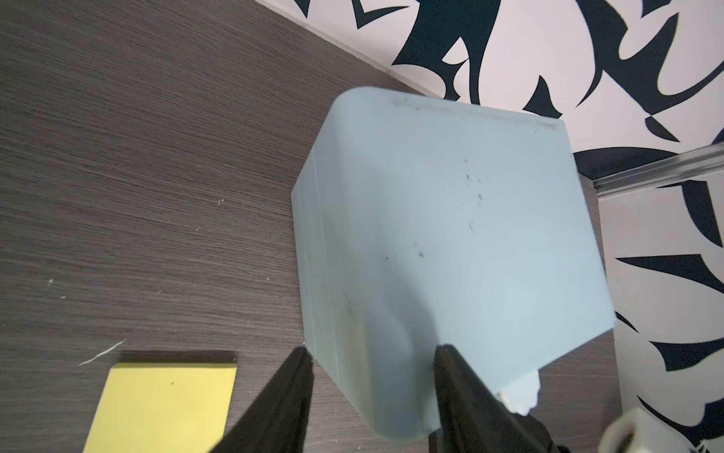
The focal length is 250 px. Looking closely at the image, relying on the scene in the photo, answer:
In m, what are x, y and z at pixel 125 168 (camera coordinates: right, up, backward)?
(-0.193, 0.037, -0.202)

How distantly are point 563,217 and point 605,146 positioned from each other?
1.565ft

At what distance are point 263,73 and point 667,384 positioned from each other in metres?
0.772

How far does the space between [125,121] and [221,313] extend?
0.168 meters

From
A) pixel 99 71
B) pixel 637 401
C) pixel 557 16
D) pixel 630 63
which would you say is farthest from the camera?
pixel 637 401

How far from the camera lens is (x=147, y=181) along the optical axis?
0.206 meters

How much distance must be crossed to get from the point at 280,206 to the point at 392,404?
0.655ft

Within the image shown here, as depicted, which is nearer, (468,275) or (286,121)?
(468,275)

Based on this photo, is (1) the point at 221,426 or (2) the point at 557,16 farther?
(2) the point at 557,16

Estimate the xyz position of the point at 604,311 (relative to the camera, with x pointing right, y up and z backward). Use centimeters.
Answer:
(14.7, -5.4, -15.6)

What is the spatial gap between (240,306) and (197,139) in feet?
0.476

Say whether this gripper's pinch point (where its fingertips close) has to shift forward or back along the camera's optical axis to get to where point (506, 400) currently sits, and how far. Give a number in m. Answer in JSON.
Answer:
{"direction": "forward", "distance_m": 0.027}

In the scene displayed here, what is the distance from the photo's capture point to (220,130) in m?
0.238

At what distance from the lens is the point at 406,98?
119 millimetres

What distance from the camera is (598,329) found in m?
0.149

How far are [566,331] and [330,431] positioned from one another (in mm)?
207

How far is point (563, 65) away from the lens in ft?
1.138

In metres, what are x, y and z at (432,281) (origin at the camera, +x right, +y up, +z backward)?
(0.026, -0.024, -0.102)

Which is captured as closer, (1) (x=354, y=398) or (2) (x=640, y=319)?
(1) (x=354, y=398)

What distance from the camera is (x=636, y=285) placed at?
1.648ft

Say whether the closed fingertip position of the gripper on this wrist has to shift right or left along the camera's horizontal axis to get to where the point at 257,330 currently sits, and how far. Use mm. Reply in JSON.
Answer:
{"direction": "left", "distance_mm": 95}

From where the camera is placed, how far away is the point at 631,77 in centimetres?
35.1

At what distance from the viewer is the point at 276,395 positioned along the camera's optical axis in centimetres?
6.9

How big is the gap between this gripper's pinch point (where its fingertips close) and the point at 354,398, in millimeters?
15

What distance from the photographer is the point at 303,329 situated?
22.6 cm

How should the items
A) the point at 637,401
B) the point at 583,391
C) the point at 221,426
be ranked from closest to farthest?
1. the point at 221,426
2. the point at 583,391
3. the point at 637,401

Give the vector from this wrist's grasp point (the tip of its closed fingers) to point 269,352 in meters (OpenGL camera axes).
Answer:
(-0.085, -0.058, -0.123)
